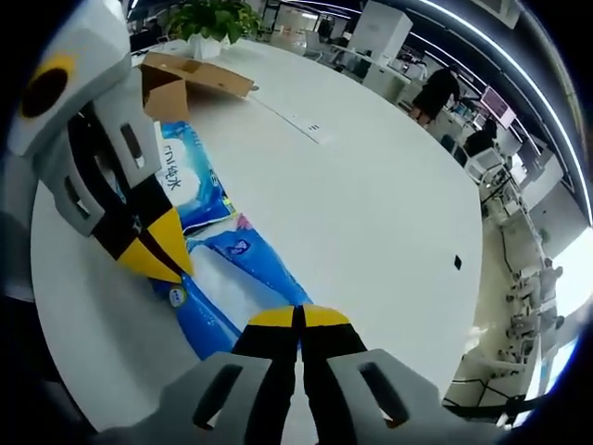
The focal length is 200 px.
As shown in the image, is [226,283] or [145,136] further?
[226,283]

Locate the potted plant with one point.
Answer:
(208, 19)

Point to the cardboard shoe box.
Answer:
(176, 79)

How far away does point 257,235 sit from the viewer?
15.5cm

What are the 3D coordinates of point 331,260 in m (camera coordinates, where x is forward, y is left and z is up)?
(0.210, -0.037, -0.046)

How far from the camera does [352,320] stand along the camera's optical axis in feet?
0.587

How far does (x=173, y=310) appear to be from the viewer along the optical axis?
139 millimetres

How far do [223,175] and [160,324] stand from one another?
0.189 m

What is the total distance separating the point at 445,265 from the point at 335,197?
22.7 centimetres

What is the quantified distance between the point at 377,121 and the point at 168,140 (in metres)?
0.512

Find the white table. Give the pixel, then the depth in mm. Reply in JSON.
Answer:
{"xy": [371, 195], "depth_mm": 287}

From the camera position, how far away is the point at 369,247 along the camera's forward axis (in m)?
0.233

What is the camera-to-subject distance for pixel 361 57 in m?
2.197

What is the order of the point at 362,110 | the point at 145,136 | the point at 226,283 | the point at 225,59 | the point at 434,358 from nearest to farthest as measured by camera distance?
the point at 145,136
the point at 226,283
the point at 434,358
the point at 362,110
the point at 225,59

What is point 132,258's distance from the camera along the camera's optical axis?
7.8 centimetres

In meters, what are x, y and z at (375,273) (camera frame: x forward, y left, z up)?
(0.216, -0.094, -0.066)

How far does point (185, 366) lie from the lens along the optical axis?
4.48 inches

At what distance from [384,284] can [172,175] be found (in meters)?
0.270

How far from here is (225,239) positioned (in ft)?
0.479

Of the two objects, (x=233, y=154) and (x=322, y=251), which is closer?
(x=322, y=251)
